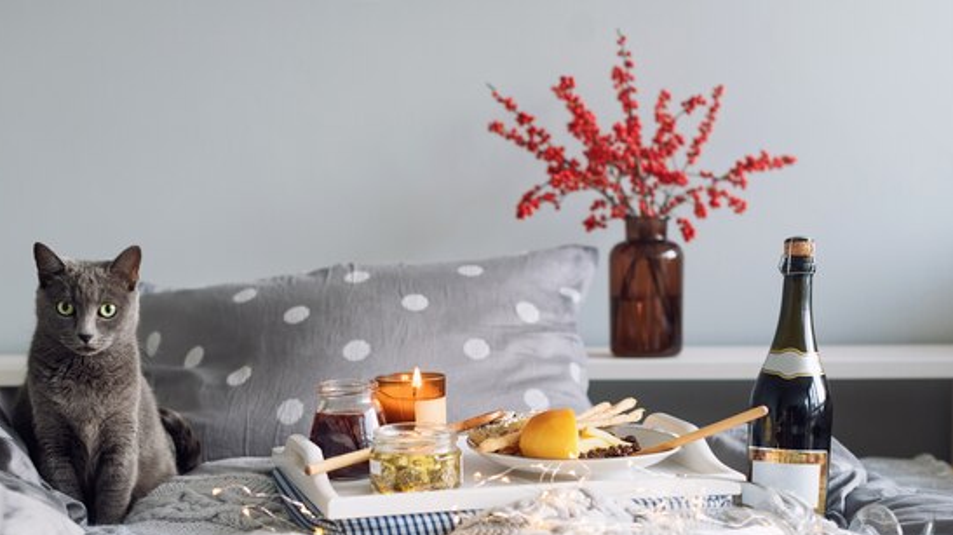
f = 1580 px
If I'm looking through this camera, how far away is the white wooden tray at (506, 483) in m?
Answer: 1.68 metres
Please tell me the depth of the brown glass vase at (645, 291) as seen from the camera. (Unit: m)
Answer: 2.47 metres
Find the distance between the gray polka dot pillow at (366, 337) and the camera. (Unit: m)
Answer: 2.14 metres
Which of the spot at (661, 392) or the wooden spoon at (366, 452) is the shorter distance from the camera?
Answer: the wooden spoon at (366, 452)
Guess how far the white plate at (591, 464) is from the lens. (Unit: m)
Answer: 1.68 metres
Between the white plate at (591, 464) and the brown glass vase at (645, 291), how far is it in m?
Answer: 0.84 metres
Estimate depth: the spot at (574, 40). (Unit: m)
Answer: 2.67 metres
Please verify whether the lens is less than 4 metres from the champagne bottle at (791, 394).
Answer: yes
